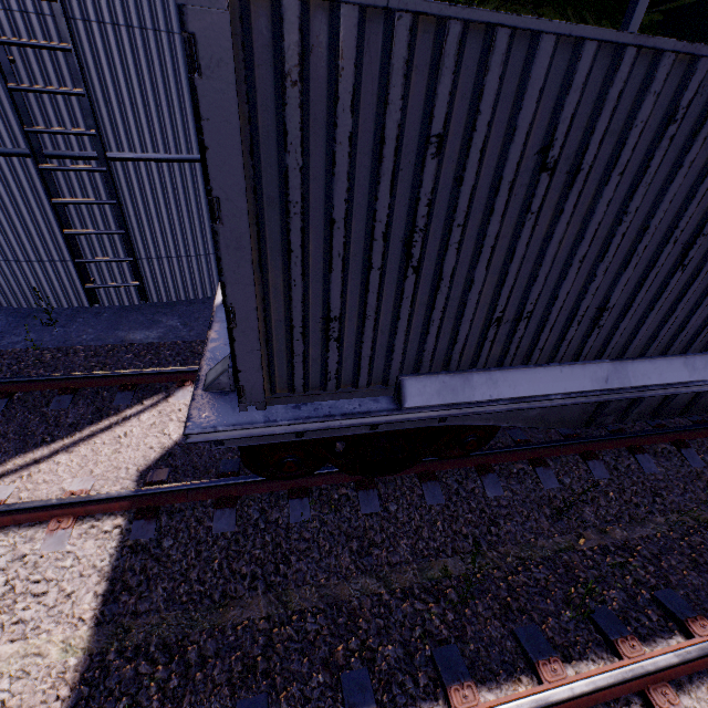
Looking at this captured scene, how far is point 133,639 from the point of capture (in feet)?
9.77

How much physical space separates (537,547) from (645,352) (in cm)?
238

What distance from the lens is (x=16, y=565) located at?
3.25 metres

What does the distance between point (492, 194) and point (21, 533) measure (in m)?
5.14

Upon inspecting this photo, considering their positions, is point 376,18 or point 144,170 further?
point 144,170

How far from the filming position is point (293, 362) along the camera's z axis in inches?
113

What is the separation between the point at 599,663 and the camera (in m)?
2.96

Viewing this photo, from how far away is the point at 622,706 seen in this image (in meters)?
2.75

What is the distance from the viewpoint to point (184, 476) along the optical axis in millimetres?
4090

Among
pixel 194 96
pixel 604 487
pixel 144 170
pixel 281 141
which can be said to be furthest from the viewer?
pixel 144 170

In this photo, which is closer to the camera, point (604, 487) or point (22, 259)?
point (604, 487)

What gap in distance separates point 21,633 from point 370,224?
4.30 m

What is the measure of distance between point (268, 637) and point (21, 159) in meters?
7.82

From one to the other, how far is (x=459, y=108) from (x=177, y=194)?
633cm

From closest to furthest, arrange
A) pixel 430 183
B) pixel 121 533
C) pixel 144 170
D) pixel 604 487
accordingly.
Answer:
pixel 430 183 → pixel 121 533 → pixel 604 487 → pixel 144 170

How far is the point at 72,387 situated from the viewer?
504 centimetres

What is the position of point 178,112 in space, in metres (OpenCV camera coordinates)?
(-3.03, -4.17, 6.11)

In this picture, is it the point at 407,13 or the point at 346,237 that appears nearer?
the point at 407,13

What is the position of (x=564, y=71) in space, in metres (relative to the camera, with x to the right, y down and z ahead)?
(1.24, -1.67, 2.09)

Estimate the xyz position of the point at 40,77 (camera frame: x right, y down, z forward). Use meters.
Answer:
(-4.70, -4.14, 5.30)

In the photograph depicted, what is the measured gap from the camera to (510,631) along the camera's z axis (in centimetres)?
314

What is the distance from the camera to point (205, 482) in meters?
3.80

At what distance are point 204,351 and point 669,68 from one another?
4154mm
